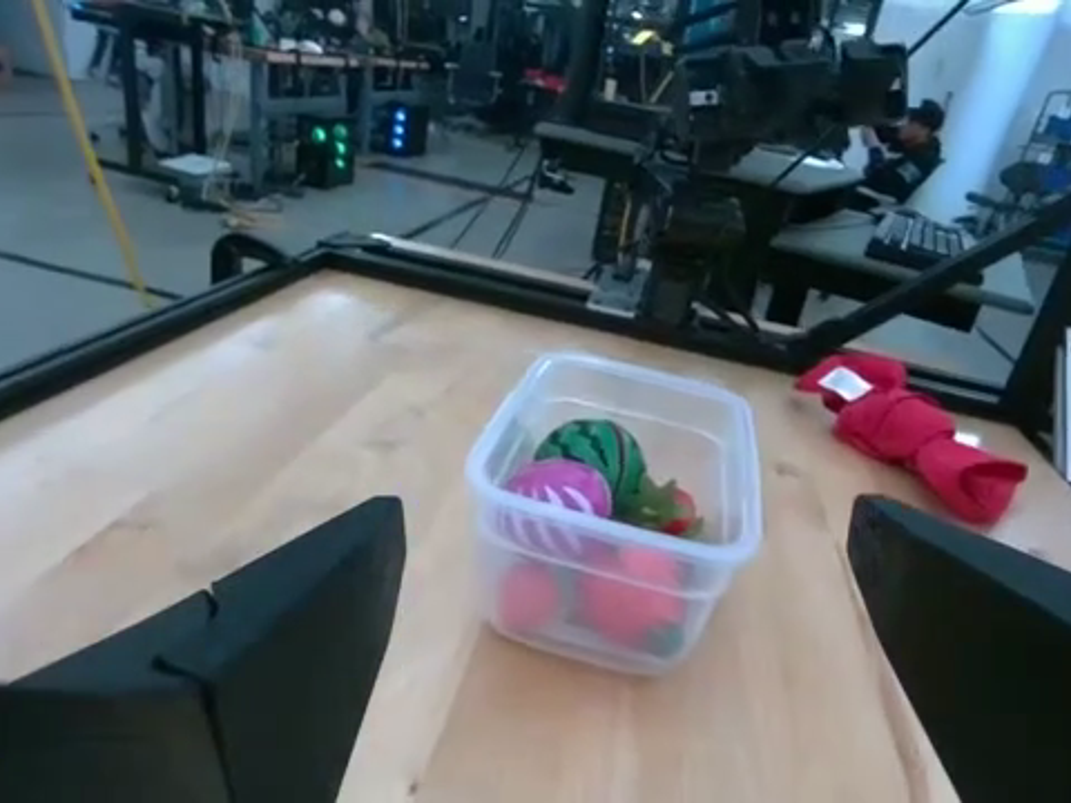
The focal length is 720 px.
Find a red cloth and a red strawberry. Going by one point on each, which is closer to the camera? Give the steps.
Red cloth: at (891, 422), depth: about 56.3 cm
Red strawberry: at (529, 594), depth: about 30.3 cm
Compare the depths: 30.3 < 56.3
Closer: red strawberry
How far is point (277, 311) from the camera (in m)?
0.623
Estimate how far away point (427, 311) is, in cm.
68.9
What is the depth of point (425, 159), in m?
4.358
